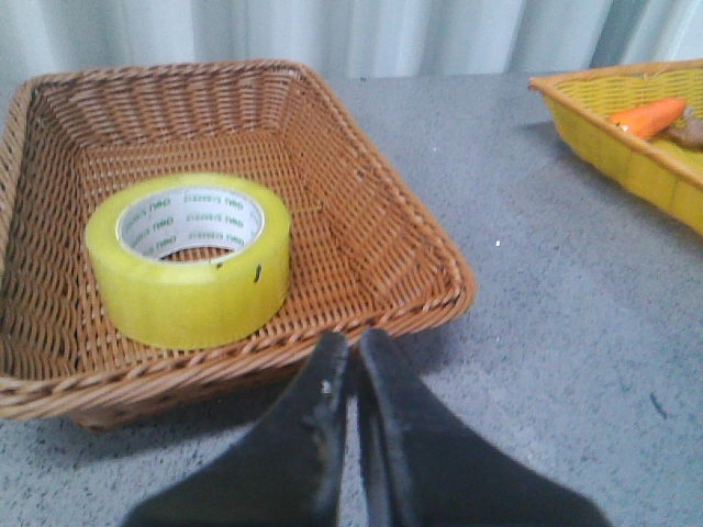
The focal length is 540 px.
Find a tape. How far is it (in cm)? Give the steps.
Location: (165, 302)
Endpoints: (91, 261), (288, 261)
Size in pixels = 288 − 91 = 197 px
Real size ≈ 10.0 cm
Depth = focal length × real size / size in pixels = 540 × 10.0 / 197 = 27.4 cm
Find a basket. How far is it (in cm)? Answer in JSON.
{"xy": [375, 262], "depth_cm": 34.5}
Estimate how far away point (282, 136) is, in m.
0.486
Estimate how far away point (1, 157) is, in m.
0.335
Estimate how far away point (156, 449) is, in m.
0.265
